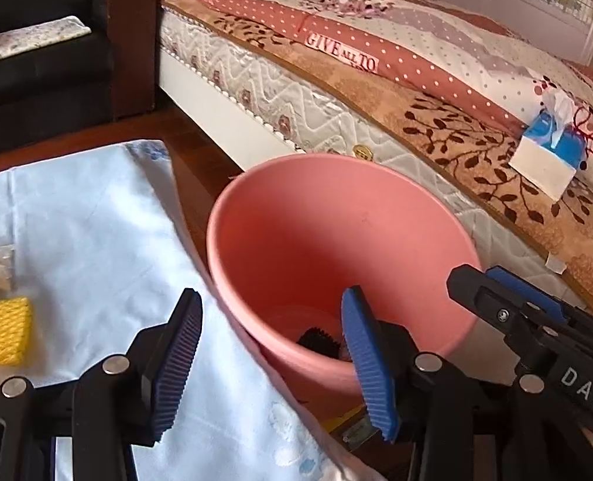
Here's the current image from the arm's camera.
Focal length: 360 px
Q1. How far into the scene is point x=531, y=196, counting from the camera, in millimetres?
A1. 439 millimetres

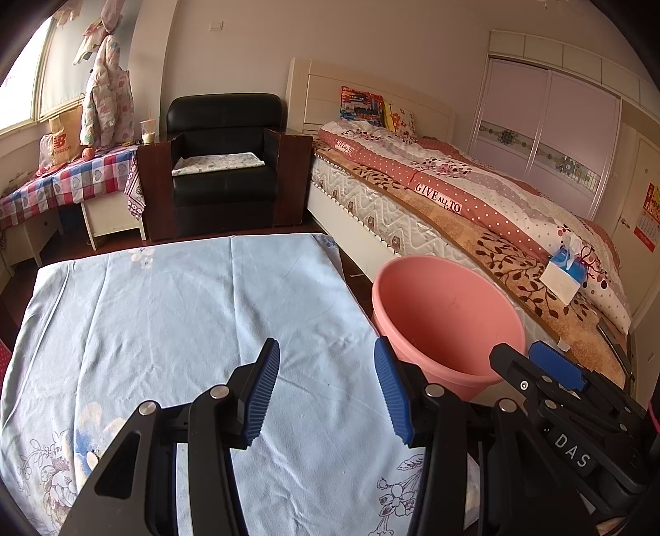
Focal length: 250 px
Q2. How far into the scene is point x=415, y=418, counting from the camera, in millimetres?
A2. 68 millimetres

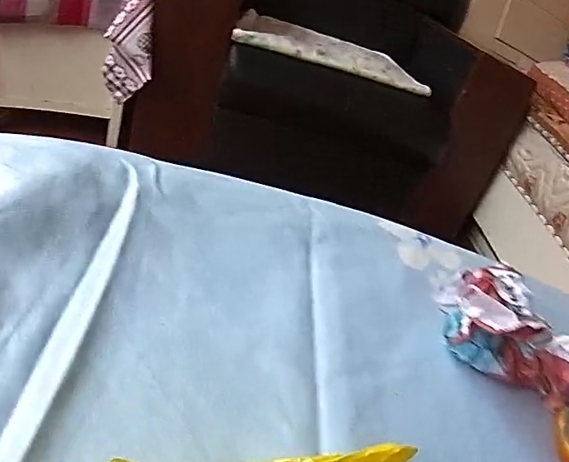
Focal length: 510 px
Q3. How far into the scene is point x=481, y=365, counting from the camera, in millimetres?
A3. 215 millimetres

